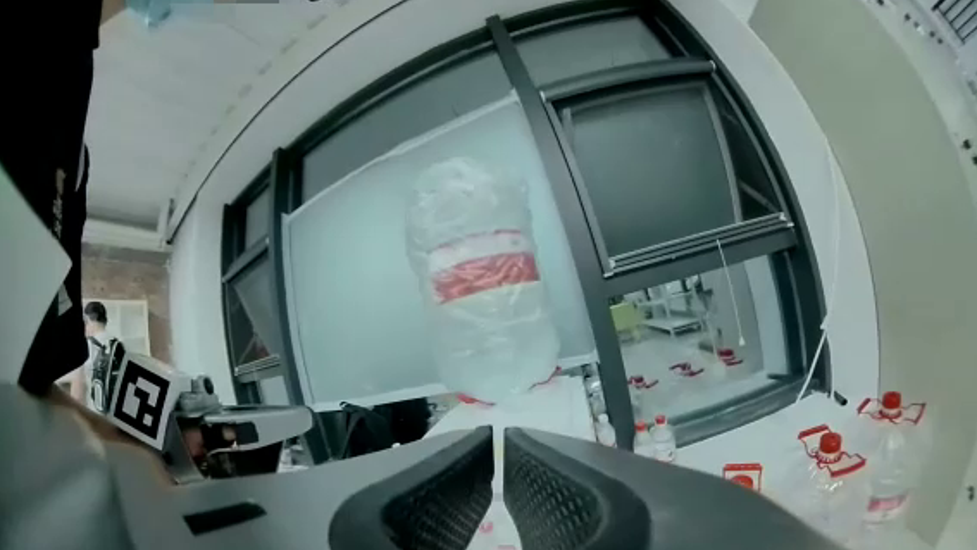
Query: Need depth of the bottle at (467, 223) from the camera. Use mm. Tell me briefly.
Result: The bottle at (467, 223) has a depth from the camera of 437 millimetres.
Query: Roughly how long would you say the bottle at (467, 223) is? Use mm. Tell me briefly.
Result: Measured end to end, the bottle at (467, 223) is approximately 452 millimetres.
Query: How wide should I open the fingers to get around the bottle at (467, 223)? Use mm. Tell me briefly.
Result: For the bottle at (467, 223), the width is 216 millimetres.
